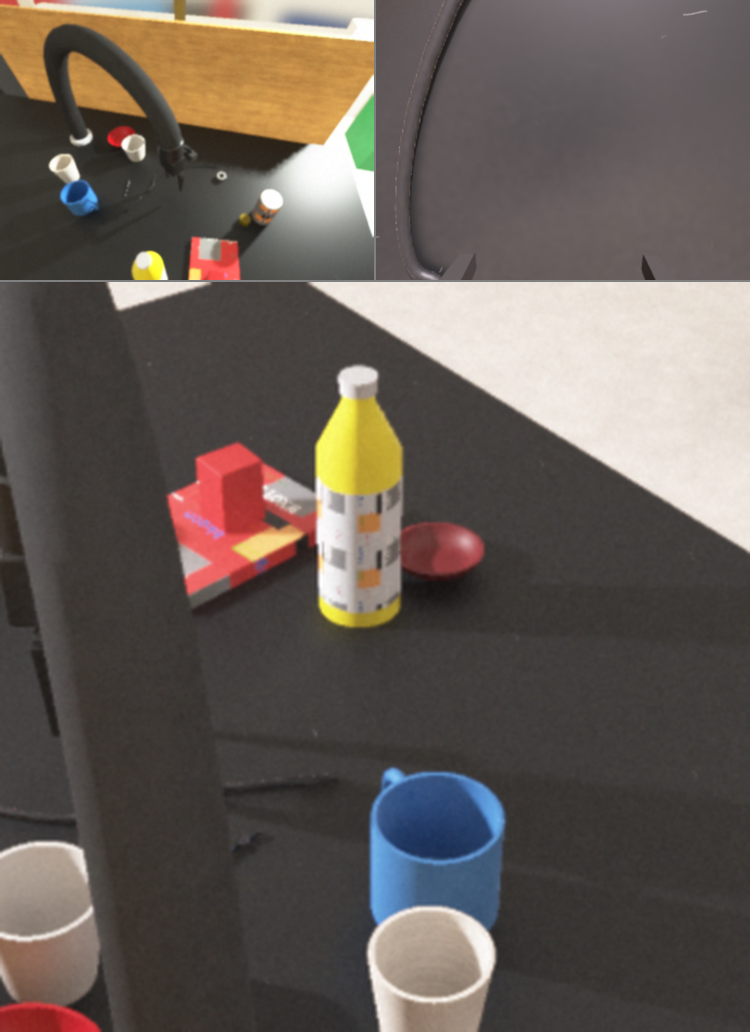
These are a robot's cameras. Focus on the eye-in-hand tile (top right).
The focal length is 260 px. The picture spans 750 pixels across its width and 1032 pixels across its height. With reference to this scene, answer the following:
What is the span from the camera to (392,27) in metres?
0.12

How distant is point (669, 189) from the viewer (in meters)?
0.14

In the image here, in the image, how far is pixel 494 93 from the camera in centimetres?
12.9

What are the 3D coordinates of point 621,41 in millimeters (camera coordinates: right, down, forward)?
(28, -47, 124)

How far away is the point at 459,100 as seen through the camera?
129mm

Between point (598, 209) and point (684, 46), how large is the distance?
0.310 feet

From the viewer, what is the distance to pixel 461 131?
13.3 centimetres

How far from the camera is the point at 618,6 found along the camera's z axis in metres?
0.12

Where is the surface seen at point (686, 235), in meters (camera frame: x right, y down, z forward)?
(0.072, 0.056, 0.151)

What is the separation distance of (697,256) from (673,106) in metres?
0.09

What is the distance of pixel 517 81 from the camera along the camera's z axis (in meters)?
0.13

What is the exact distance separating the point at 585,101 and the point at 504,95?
0.134 ft

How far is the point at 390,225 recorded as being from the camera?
5.68 inches

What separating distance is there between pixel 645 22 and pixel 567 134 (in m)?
0.07

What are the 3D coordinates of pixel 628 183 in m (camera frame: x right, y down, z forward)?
(0.036, 0.024, 0.142)

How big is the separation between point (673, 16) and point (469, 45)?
98 mm

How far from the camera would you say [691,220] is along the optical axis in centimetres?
14.9
